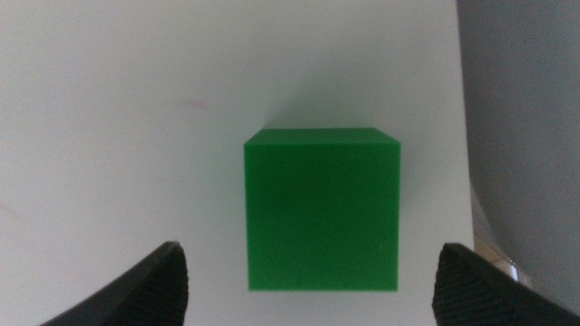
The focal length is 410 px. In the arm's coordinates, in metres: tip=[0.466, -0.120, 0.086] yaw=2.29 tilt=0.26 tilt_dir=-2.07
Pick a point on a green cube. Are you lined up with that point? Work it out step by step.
Green cube: pixel (323, 171)
Where the gripper would land: (314, 254)
Offset right in the image: about 0.002 m
Offset up in the image: about 0.027 m
Image right, in the arm's axes = (cos(yaw), sin(yaw)) = (cos(2.29), sin(2.29)) = (-0.659, 0.752)
Image up, in the arm's axes = (-sin(yaw), cos(yaw)) = (-0.752, -0.659)
Move = offset right * image right + offset up * image up = 0.002 * (-0.659, 0.752) + 0.027 * (-0.752, -0.659) = (-0.022, -0.016) m
Goal = tip + move = (0.466, -0.120) + (-0.022, -0.016) = (0.444, -0.136) m
Length of the move = sqrt((-0.022)^2 + (-0.016)^2) = 0.027 m
Lined up (within 0.02 m)? 0.027 >= 0.02, so no
